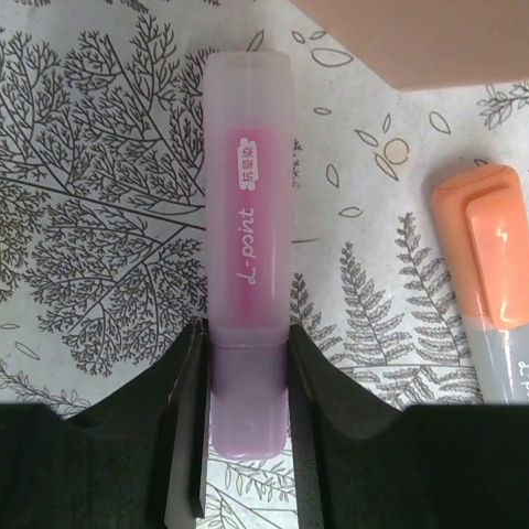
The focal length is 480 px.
If the orange highlighter near [478, 206] and the pink highlighter near [248, 77] exchange spots in this image, where does the orange highlighter near [478, 206] sit relative to the pink highlighter near [248, 77], right or left?
left
To put the pink highlighter near [248, 77] on the opposite side of the orange highlighter near [478, 206] in the camera's view, should it be moved left or right?
right
